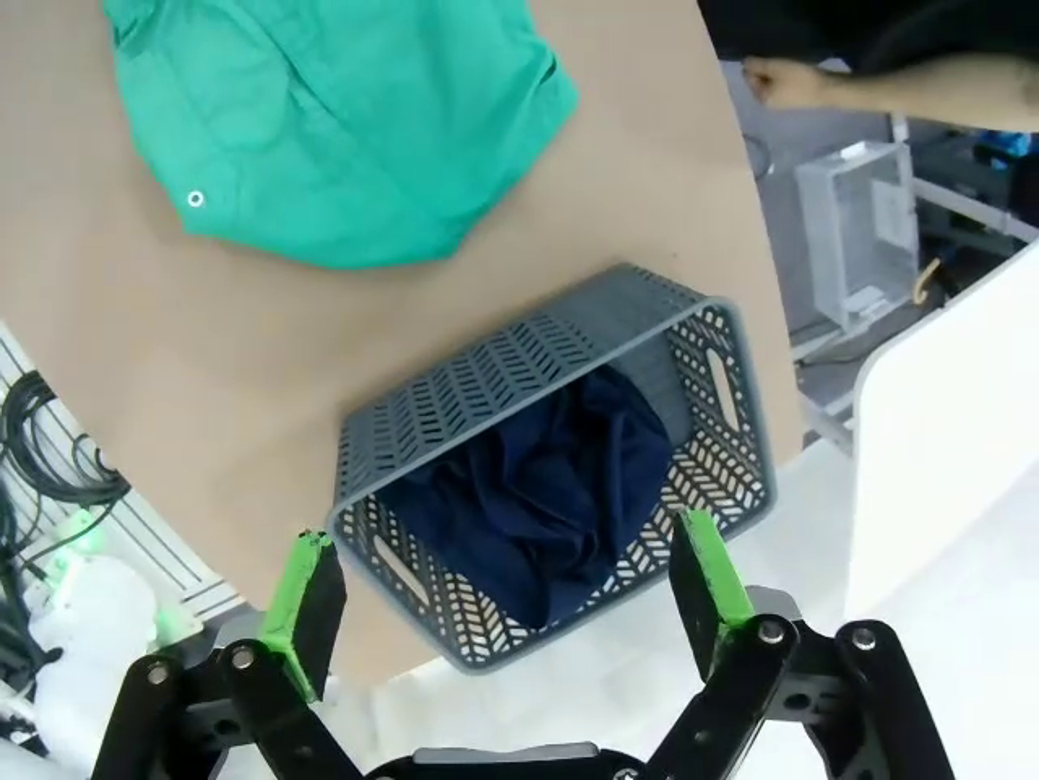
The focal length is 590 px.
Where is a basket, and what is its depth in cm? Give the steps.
Location: (633, 320)
Opposite edges: (369, 572), (748, 358)
Apparent size = sqrt((748 - 369)^2 + (572 - 358)^2) = 435 px
Physical size: about 30.2 cm
Distance = focal length * physical size / apparent size = 590 * 30.2 / 435 = 41.0 cm
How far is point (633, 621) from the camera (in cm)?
166.4
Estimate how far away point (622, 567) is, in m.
0.487
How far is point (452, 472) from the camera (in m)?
0.395
